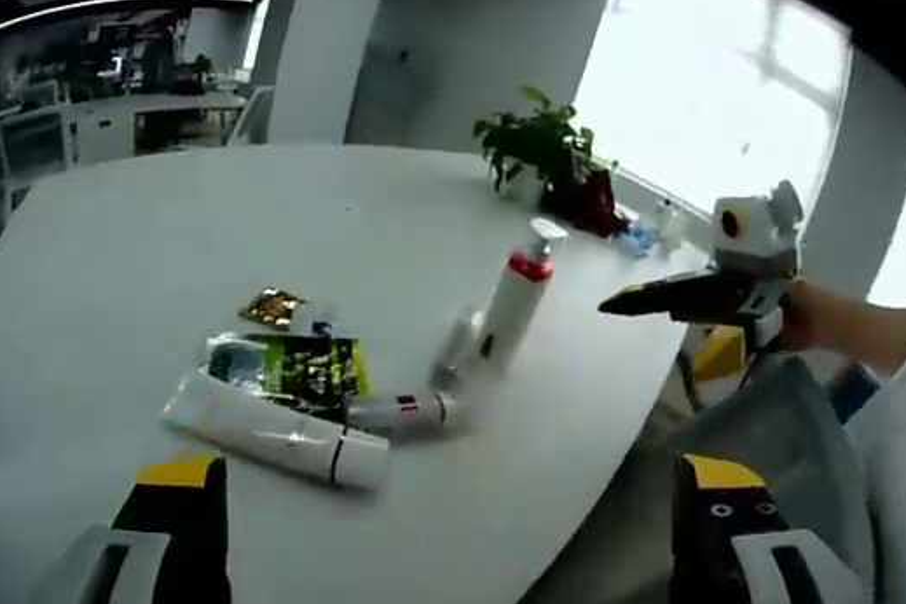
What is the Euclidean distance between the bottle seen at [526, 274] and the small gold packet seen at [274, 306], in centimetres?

About 27.5 centimetres

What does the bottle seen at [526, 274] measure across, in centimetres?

About 4.3 centimetres

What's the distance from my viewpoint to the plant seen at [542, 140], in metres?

About 0.958 metres

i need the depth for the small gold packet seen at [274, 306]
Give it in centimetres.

About 38.6 centimetres

